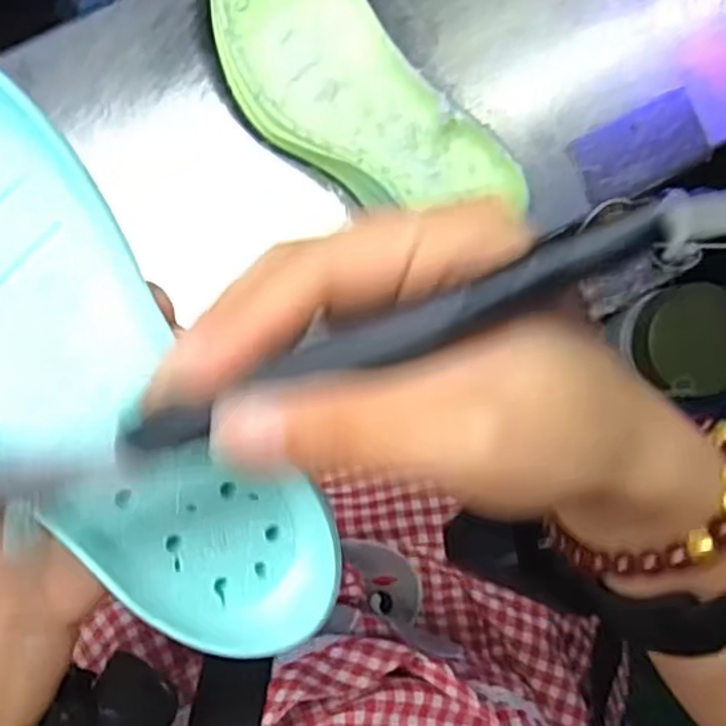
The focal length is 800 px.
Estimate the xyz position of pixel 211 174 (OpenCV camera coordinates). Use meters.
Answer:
(-0.092, -0.111, 0.483)

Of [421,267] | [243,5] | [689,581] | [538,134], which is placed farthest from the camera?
[538,134]

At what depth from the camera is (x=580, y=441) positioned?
182 millimetres

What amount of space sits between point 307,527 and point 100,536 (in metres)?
0.067

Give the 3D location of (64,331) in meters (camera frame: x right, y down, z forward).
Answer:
(-0.086, -0.009, 0.224)

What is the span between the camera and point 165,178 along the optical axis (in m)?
0.477

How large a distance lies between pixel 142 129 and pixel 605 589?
36.0cm

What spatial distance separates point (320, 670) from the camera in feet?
1.159

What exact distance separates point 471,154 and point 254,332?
345mm

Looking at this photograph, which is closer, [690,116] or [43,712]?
[43,712]

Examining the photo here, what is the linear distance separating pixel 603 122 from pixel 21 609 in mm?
446

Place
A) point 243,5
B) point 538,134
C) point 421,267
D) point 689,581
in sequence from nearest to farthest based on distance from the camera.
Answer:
point 421,267 < point 689,581 < point 243,5 < point 538,134

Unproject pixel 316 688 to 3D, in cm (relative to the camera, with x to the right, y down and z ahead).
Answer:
(-2.1, 14.5, 34.2)

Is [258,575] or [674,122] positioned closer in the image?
[258,575]

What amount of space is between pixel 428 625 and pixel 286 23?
34.6 cm

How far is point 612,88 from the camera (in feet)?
1.746

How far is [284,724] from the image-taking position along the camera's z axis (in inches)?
13.95

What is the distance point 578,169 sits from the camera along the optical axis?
0.524m

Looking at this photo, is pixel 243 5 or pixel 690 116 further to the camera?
pixel 690 116

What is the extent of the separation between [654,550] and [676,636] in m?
0.049

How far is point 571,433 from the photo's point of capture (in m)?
0.180

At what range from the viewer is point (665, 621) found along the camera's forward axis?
0.253 metres

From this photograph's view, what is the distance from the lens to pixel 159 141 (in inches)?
18.69
